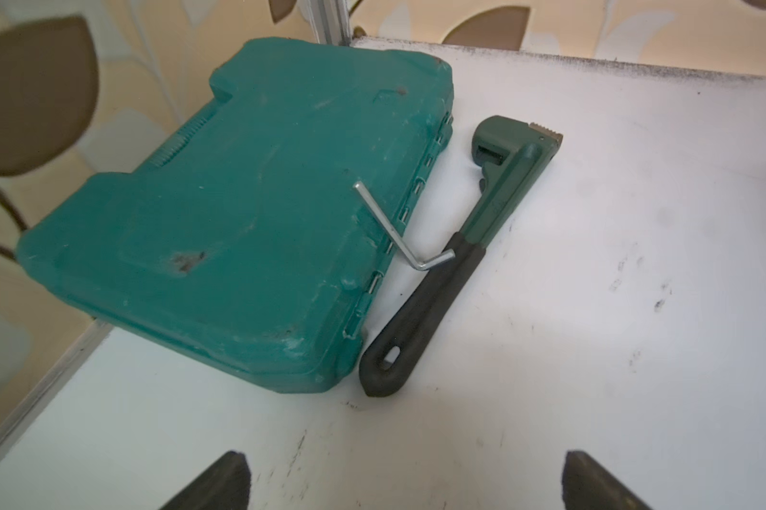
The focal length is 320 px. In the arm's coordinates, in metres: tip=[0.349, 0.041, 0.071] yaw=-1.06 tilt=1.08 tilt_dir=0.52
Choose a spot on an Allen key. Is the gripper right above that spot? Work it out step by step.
Allen key: at (389, 228)
Spot straight below the gripper: (408, 487)
Offset right in the image ≈ -0.009 m
Offset up in the image ≈ 0.109 m
Image right, in the arm's axes = (cos(yaw), sin(yaw)) = (cos(-1.06), sin(-1.06)) = (0.489, -0.872)
Image up, in the arm's axes = (-sin(yaw), cos(yaw)) = (0.872, 0.489)
Move = offset right · image right + offset up · image up = -0.009 · (0.489, -0.872) + 0.109 · (0.872, 0.489) = (0.091, 0.061) m
New position = tip + move = (0.349, 0.041) + (0.091, 0.061) = (0.440, 0.102) m
Distance to move = √(0.091² + 0.061²) = 0.110 m
Lined up (within 0.02 m)? 0.110 ≥ 0.02, so no
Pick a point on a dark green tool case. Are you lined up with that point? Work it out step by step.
Dark green tool case: at (244, 224)
Spot straight below the gripper: (408, 487)
Offset right in the image ≈ -0.082 m
Offset up in the image ≈ 0.105 m
Image right, in the arm's axes = (cos(yaw), sin(yaw)) = (cos(-1.06), sin(-1.06)) = (0.489, -0.872)
Image up, in the arm's axes = (-sin(yaw), cos(yaw)) = (0.872, 0.489)
Move = offset right · image right + offset up · image up = -0.082 · (0.489, -0.872) + 0.105 · (0.872, 0.489) = (0.051, 0.123) m
New position = tip + move = (0.349, 0.041) + (0.051, 0.123) = (0.400, 0.164) m
Distance to move = √(0.051² + 0.123²) = 0.133 m
Lined up (within 0.02 m)? 0.133 ≥ 0.02, so no
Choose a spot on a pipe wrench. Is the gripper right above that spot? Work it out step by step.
Pipe wrench: at (494, 199)
Spot straight below the gripper: (408, 487)
Offset right in the image ≈ 0.060 m
Offset up in the image ≈ 0.157 m
Image right, in the arm's axes = (cos(yaw), sin(yaw)) = (cos(-1.06), sin(-1.06)) = (0.489, -0.872)
Image up, in the arm's axes = (-sin(yaw), cos(yaw)) = (0.872, 0.489)
Move = offset right · image right + offset up · image up = 0.060 · (0.489, -0.872) + 0.157 · (0.872, 0.489) = (0.166, 0.024) m
New position = tip + move = (0.349, 0.041) + (0.166, 0.024) = (0.515, 0.065) m
Distance to move = √(0.166² + 0.024²) = 0.168 m
Lined up (within 0.02 m)? 0.168 ≥ 0.02, so no
